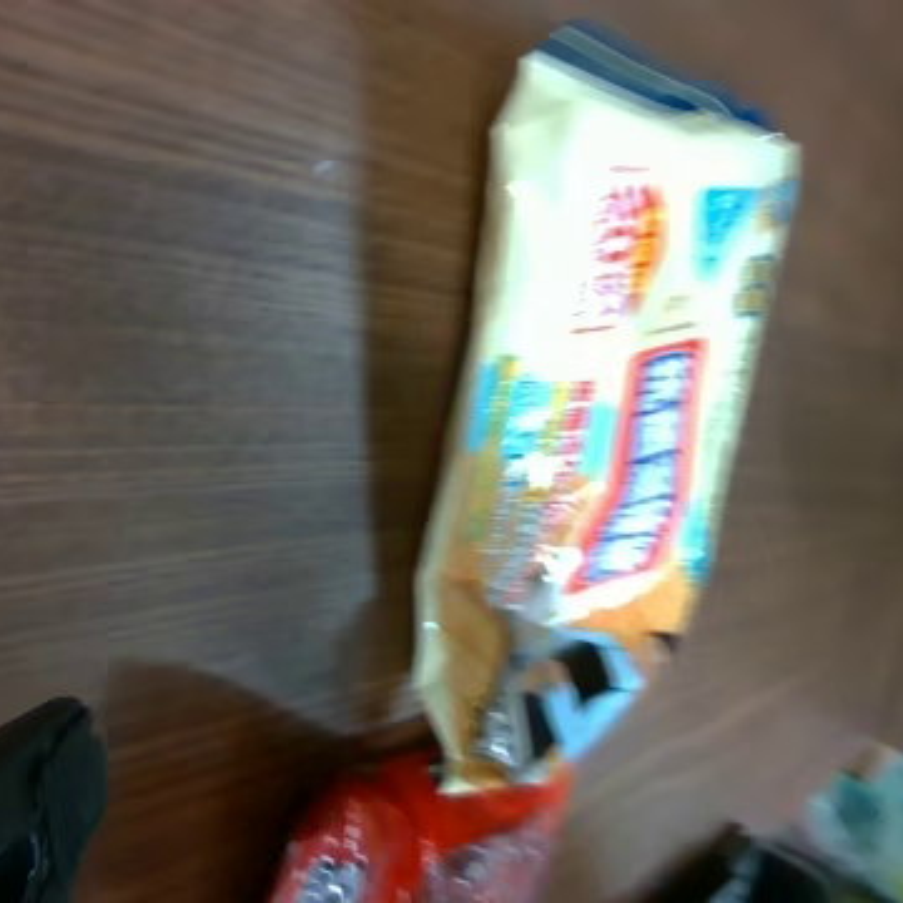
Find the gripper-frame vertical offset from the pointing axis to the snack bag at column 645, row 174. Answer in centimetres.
Up by 4.6 centimetres.
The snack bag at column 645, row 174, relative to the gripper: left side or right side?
Right.
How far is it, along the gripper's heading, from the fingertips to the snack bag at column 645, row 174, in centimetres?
Approx. 14.1 centimetres.
